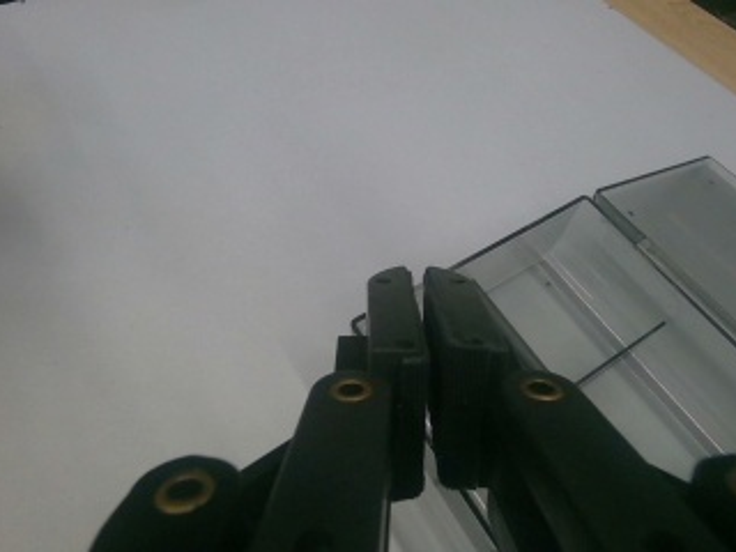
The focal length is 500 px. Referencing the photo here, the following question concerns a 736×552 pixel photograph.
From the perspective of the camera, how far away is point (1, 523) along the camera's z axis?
0.611 feet

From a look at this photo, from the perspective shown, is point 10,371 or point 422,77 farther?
point 422,77

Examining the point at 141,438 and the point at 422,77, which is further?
the point at 422,77

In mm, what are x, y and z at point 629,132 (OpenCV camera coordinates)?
(163, -90, 312)

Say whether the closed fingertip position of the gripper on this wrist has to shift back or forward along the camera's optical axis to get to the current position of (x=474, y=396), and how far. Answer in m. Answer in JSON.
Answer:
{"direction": "back", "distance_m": 0.037}

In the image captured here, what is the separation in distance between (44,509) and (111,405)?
43 mm

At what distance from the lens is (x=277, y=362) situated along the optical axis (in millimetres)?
225

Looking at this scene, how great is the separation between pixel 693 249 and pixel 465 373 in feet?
0.821

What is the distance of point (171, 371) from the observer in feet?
0.722

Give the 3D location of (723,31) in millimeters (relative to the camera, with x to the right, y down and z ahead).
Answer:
(274, -189, 385)

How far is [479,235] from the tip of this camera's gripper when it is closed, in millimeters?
164

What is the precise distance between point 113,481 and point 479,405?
0.587 ft

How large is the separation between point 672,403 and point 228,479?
22.4 cm

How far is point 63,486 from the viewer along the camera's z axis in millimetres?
194

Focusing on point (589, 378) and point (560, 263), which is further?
point (560, 263)

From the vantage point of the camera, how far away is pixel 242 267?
0.816 feet

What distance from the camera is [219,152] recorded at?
28.7 centimetres

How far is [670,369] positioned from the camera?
0.224 metres

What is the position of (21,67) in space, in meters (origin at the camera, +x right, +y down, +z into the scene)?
(-0.221, -0.133, 0.313)

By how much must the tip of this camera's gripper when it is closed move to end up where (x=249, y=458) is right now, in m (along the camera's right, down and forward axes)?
(-0.056, 0.068, 0.090)

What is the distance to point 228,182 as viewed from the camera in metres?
0.276

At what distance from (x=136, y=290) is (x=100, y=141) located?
0.351ft

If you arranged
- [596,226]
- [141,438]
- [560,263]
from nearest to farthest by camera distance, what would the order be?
1. [141,438]
2. [596,226]
3. [560,263]

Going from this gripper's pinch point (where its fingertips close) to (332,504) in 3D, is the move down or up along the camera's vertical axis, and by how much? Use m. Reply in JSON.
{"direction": "down", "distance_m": 0.017}

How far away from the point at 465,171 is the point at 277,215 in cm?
11.1

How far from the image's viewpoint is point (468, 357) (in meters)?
0.075

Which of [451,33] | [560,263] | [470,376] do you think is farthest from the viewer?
[451,33]
